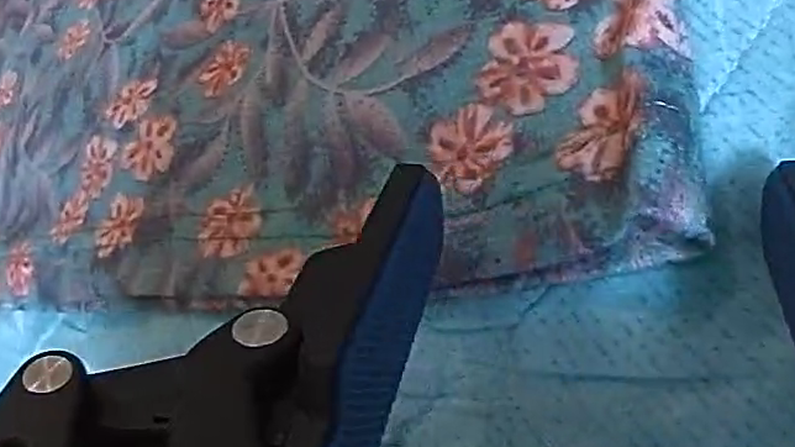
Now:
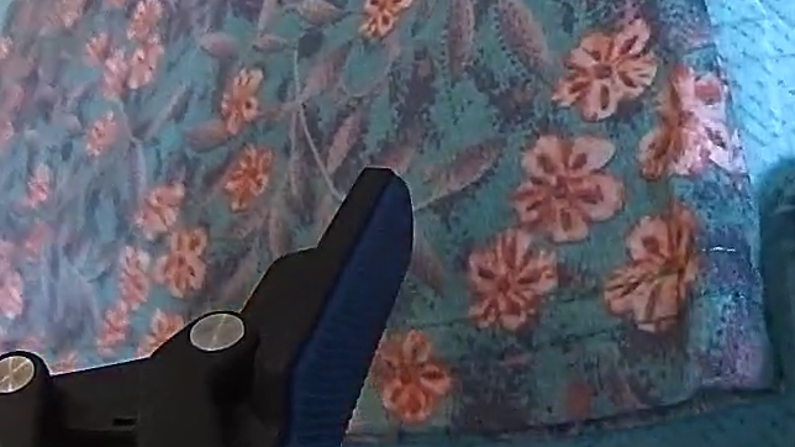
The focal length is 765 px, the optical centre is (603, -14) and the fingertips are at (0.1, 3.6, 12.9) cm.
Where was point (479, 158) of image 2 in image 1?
[449, 42]
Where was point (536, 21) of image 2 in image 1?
out of view
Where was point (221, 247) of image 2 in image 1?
[191, 131]
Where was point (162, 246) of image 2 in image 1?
[131, 133]
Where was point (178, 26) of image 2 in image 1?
out of view
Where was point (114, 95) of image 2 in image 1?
[90, 4]
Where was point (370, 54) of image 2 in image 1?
out of view
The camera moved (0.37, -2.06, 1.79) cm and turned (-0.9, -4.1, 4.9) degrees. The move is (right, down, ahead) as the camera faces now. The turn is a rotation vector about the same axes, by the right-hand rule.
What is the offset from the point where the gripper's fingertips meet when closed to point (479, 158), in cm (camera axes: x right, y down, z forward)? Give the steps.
In image 1: (449, 42)
Lens distortion: small
With the camera's turn undone = (449, 42) rotated by (0.9, 4.1, -4.9) degrees = (510, 40)
Disparity in y = 40 - 158 = -118 px
Pixels from centre = 40 - (-14) = 54 px
Depth = (focal length × move down - pixels from centre × move ahead) / disparity = (765 × (-2.06) - 54 × 1.79) / (-118) = (-1575.9 - 96.66) / (-118) = -1672.56 / (-118) = 14.2 cm
Right of the camera = (x - centre x) × depth / focal length = (479 - 603) × 14.2 / 765 = -2.3 cm
Down from the camera = (y - centre y) × depth / focal length = (158 - (-14)) × 14.2 / 765 = 3.2 cm
From the fingertips = (right, down, depth) - fingertips = (-2.3, 3.2, 14.2) - (0.1, 3.6, 12.9) = (-2.4, -0.4, 1.3) cm
Would closing now pinch that exact spot? maybe
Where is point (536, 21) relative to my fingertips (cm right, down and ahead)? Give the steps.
In image 1: out of view, so can't triangulate
Depth by eye ≈ 14.9 cm
Right of the camera = (x - centre x) × depth / focal length = (536 - 603) × 14.9 / 765 = -1.3 cm
Down from the camera = (y - centre y) × depth / focal length = (21 - (-14)) × 14.9 / 765 = 0.7 cm
From the fingertips = (right, down, depth) - fingertips = (-1.3, 0.7, 14.9) - (0.1, 3.6, 12.9) = (-1.4, -2.9, 2.0) cm
Would closing now pinch that exact spot? no
